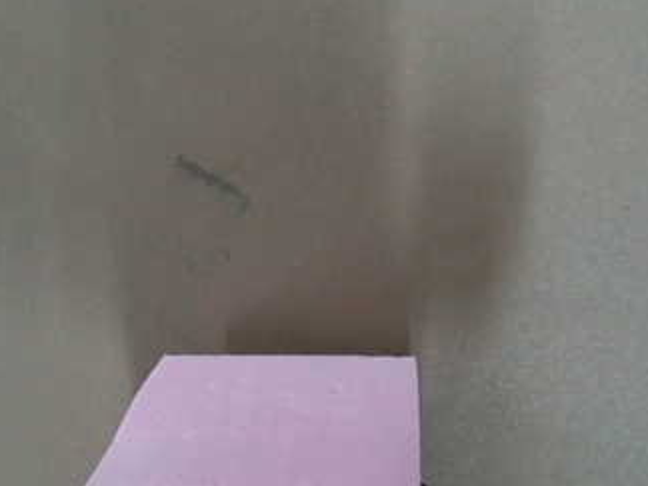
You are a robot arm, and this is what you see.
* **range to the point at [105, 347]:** 8in.
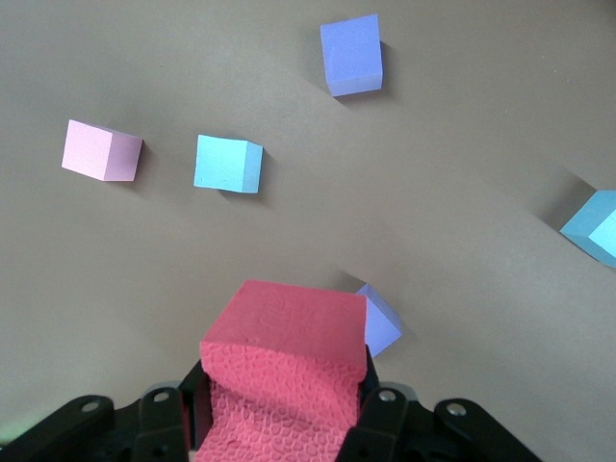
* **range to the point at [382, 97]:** 18in.
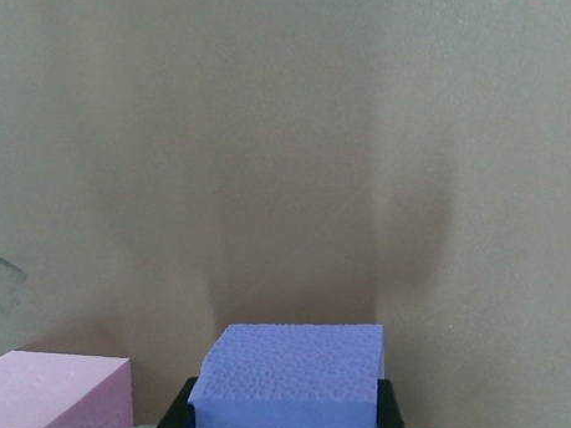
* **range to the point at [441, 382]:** 8in.
